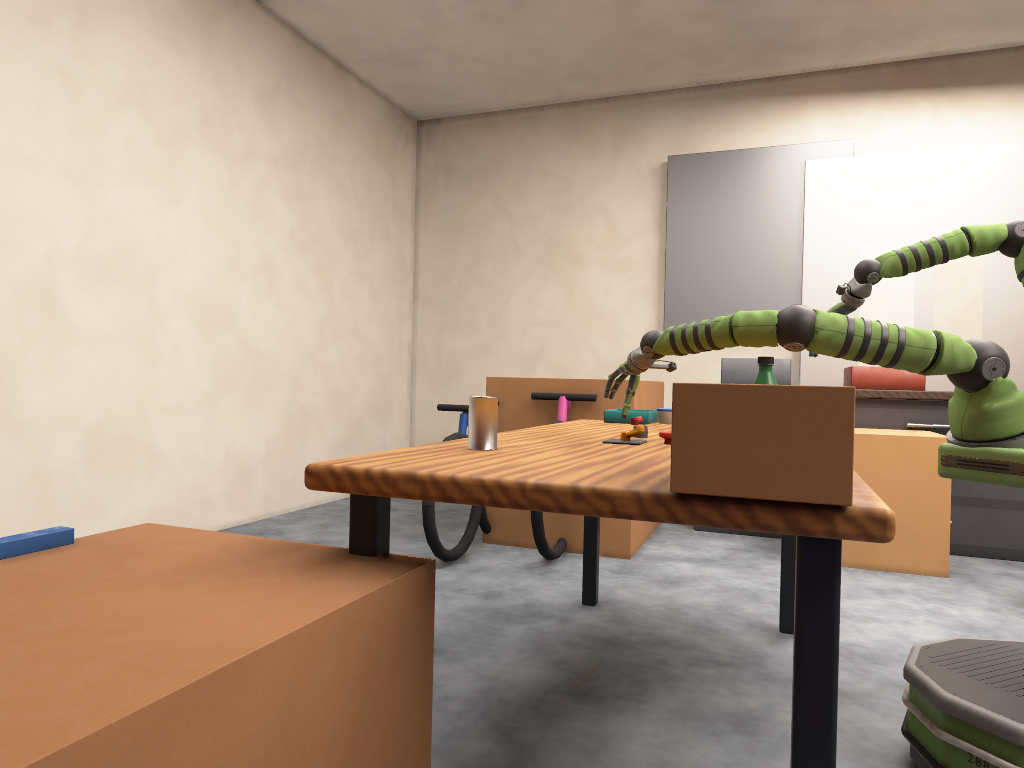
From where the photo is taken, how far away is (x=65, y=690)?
2.327 ft

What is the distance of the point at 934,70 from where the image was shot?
4.825 metres

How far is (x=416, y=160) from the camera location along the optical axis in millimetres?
6258

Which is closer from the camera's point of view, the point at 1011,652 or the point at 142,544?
the point at 142,544

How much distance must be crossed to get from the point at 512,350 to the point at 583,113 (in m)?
2.032

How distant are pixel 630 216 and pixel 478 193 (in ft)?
4.470

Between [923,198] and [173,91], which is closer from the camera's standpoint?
[173,91]

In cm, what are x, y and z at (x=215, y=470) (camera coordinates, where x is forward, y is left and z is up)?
(409.6, 174.5, -50.9)

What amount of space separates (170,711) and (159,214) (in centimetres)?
355.8

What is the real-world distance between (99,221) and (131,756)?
334.5cm

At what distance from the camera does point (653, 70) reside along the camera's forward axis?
16.874 feet

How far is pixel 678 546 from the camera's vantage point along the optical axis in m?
4.006

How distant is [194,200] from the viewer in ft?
12.800

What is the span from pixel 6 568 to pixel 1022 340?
5.398 meters

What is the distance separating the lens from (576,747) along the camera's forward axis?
1769 mm

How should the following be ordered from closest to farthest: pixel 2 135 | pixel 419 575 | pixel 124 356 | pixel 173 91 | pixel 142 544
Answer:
1. pixel 419 575
2. pixel 142 544
3. pixel 2 135
4. pixel 124 356
5. pixel 173 91

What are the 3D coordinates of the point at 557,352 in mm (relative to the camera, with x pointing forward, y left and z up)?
(5780, -378, 262)

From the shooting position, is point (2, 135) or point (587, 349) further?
point (587, 349)

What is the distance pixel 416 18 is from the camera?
4.483 m

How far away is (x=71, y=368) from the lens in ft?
10.642

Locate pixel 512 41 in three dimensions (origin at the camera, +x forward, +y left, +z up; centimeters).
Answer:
(475.6, -0.3, 234.1)

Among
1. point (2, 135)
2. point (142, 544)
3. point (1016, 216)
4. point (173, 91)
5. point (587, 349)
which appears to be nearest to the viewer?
point (142, 544)

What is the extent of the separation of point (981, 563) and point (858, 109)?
318.5 centimetres
